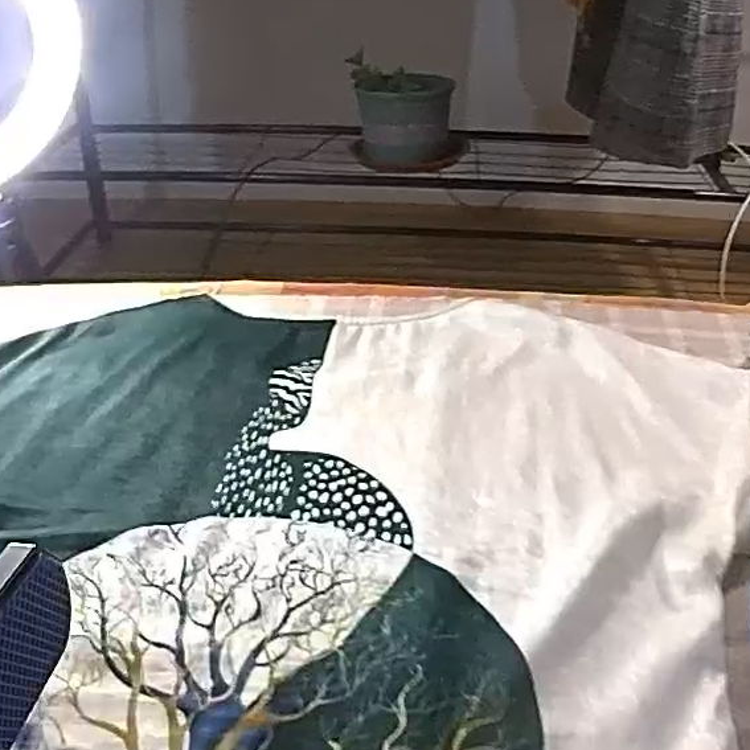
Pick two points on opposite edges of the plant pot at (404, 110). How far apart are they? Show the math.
Physical size ≈ 12.9 cm
Edges: (361, 125), (449, 118)
Size in the image = √((449 − 361)² + (125 − 118)²) = 88 px
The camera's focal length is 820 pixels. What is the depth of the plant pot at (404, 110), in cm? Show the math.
Depth = focal length × physical size ÷ size in the image = 820 × 12.9 ÷ 88 = 120.2 cm
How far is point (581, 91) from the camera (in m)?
1.209
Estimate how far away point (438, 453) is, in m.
0.487
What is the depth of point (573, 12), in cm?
144.2
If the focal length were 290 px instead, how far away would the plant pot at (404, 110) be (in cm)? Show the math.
Depth = focal length × physical size ÷ size in the image = 290 × 12.9 ÷ 88 = 42.5 cm
